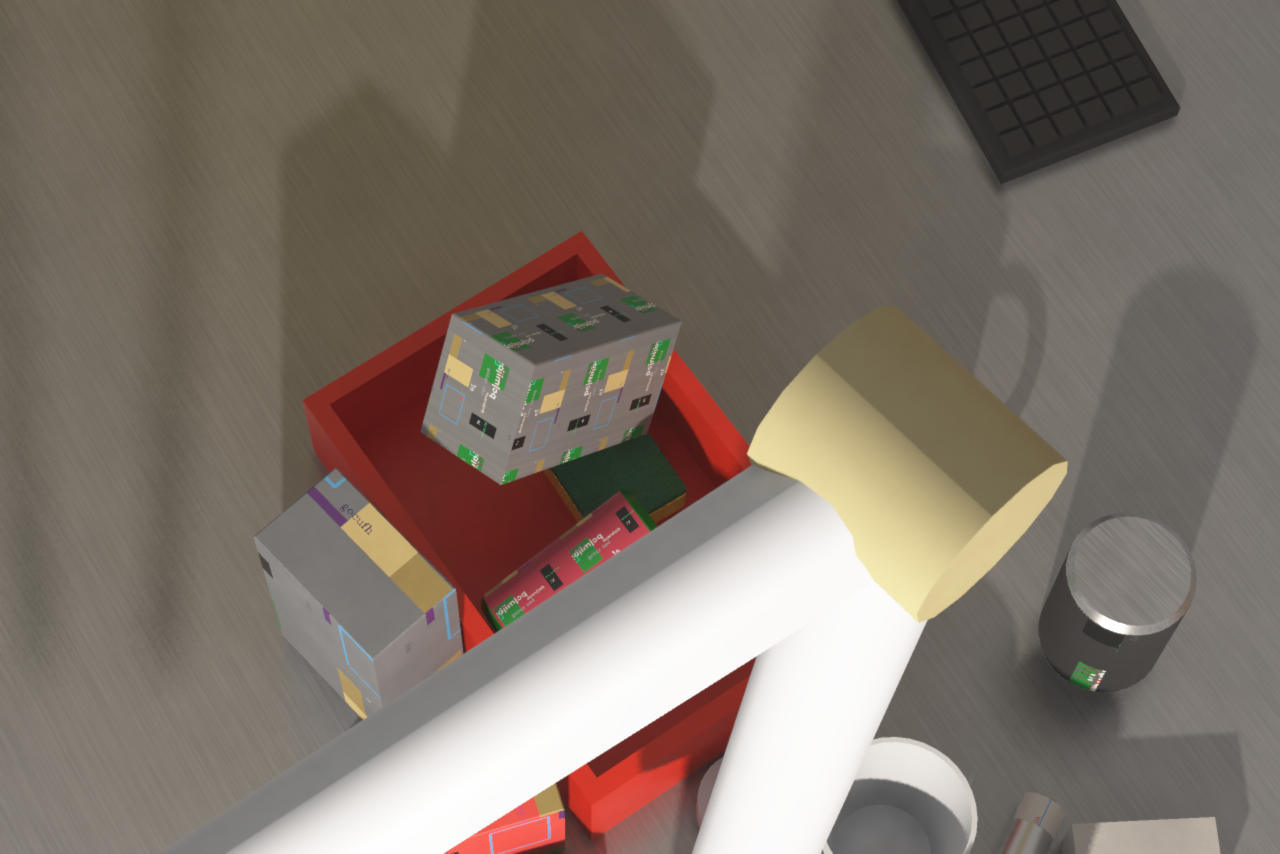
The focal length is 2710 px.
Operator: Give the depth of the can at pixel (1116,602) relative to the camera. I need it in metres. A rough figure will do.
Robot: 1.5 metres
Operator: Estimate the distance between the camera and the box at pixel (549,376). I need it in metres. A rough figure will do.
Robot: 1.5 metres
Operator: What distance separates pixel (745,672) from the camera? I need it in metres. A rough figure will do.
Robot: 1.6 metres
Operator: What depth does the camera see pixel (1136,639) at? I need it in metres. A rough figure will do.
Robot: 1.5 metres
